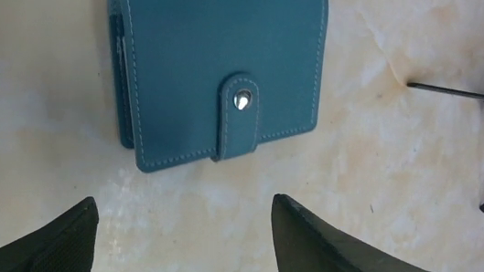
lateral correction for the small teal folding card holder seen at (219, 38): right
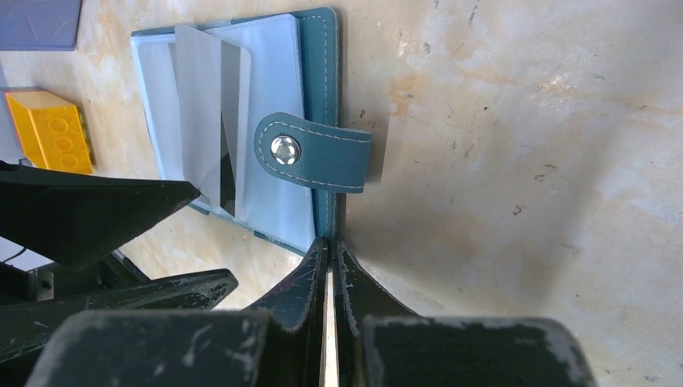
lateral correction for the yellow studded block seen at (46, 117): left
